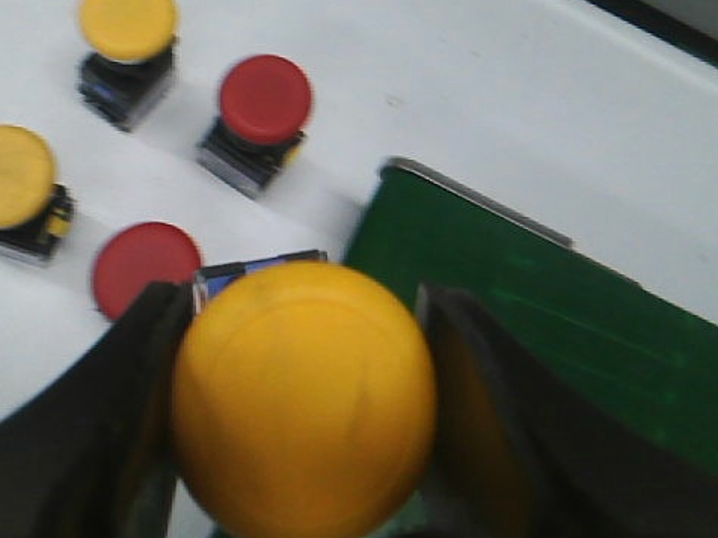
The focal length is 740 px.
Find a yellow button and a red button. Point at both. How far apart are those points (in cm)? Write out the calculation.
Yellow button: at (127, 17), depth ≈ 28.4 cm
Red button: at (264, 94), depth ≈ 28.3 cm
Gap in the image plane ≈ 6.0 cm
Depth gap = 28.4 - 28.3 = 0.1 cm
Total distance = √(gap in the image plane² + depth gap²) = √(6.0² + 0.1²) = 6.0 cm
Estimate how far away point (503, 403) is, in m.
0.09
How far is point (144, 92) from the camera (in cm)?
32.2
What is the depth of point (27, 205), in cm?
25.3
